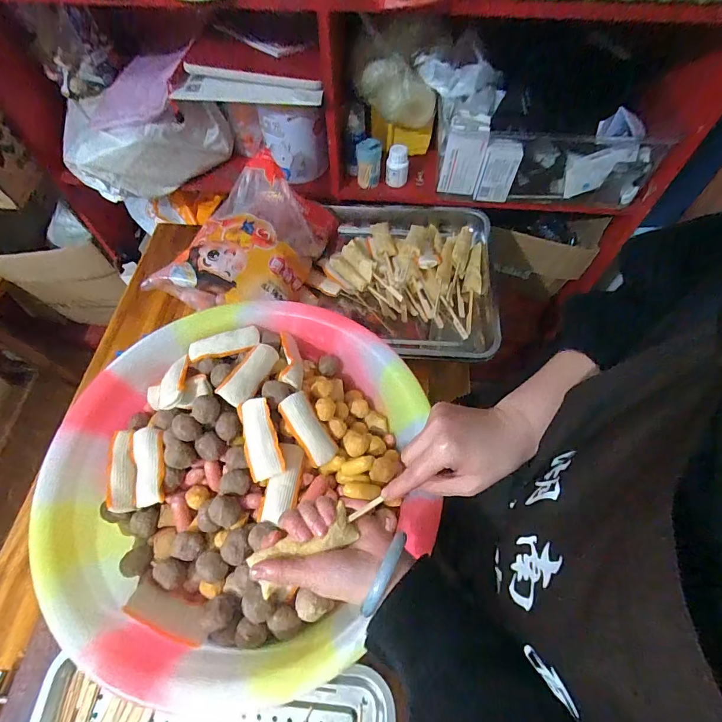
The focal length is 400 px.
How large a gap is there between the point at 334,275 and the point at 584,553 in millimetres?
611

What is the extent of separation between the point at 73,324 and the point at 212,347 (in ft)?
3.834

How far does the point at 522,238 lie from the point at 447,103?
12.87 inches

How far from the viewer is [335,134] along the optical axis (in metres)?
0.706

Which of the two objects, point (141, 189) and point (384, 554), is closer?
point (384, 554)

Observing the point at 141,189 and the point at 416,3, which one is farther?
the point at 141,189

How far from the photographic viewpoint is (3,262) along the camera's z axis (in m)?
1.027

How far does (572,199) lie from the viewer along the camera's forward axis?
0.776m

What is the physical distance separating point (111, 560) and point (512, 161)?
85.6cm

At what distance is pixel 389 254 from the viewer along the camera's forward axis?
2.413 feet

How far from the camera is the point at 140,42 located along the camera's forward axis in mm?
755

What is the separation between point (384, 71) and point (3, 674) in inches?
39.14

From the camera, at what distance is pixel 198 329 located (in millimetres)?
585

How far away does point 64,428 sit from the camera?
493 millimetres

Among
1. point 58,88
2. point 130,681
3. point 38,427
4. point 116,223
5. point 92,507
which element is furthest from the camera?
point 38,427

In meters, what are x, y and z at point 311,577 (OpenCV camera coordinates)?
(-0.039, 0.170, 0.317)

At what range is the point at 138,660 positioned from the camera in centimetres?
38.9

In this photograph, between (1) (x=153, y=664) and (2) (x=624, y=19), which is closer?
(1) (x=153, y=664)

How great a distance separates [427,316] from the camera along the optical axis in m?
0.745

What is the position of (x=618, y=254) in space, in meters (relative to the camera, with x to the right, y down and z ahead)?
(0.591, -0.243, 0.927)

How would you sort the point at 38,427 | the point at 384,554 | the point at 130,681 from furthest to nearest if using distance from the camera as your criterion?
1. the point at 38,427
2. the point at 130,681
3. the point at 384,554

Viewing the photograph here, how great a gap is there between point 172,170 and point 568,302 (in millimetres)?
975

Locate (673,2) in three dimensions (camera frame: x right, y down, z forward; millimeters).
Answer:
(402, -460, 520)
